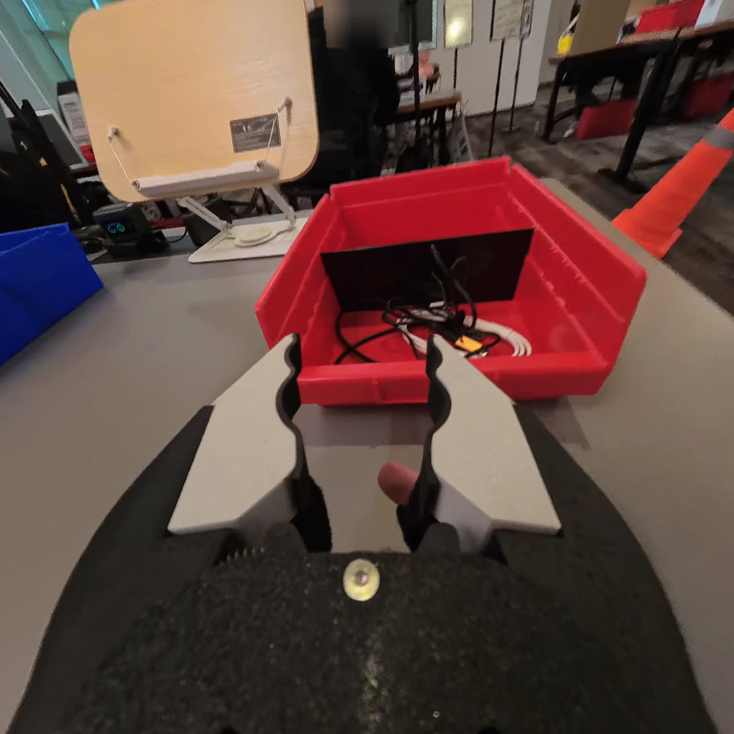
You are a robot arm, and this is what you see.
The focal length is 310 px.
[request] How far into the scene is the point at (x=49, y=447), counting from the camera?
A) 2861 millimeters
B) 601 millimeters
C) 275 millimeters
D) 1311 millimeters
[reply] C
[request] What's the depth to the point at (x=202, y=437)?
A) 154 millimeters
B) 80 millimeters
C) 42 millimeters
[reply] B
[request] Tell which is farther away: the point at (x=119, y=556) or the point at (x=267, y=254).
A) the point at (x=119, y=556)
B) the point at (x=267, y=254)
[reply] B
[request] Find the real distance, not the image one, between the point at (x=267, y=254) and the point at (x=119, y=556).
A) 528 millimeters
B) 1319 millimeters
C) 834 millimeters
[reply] A
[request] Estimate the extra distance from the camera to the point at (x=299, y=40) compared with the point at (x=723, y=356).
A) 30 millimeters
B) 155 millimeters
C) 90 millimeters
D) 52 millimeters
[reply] B
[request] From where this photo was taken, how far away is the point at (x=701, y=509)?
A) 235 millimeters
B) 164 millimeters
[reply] B
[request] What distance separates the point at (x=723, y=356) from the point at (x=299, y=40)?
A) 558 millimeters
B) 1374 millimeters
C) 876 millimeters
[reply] A
